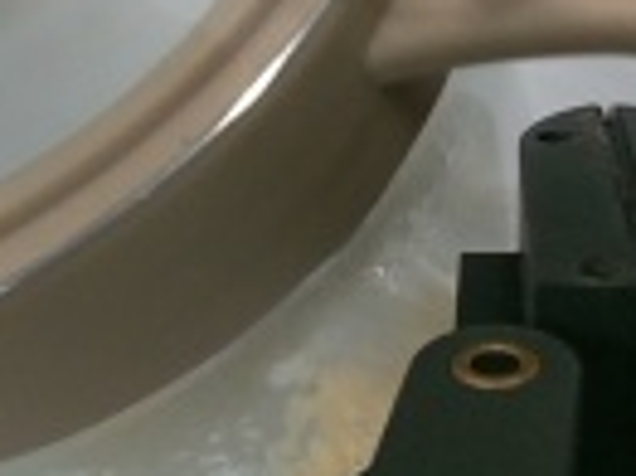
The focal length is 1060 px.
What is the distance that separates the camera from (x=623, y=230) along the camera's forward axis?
8.1 cm

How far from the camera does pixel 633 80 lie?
0.171 m

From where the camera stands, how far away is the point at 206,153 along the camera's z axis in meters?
0.090

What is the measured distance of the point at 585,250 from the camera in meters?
0.079

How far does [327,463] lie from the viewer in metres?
0.146

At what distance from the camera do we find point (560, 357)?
7.1cm
